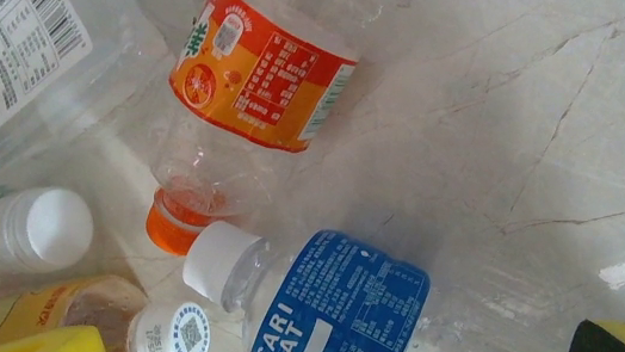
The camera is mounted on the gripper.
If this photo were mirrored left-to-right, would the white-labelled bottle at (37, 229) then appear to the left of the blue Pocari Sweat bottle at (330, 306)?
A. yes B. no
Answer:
B
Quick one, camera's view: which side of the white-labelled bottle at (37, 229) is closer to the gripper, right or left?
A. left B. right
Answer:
B
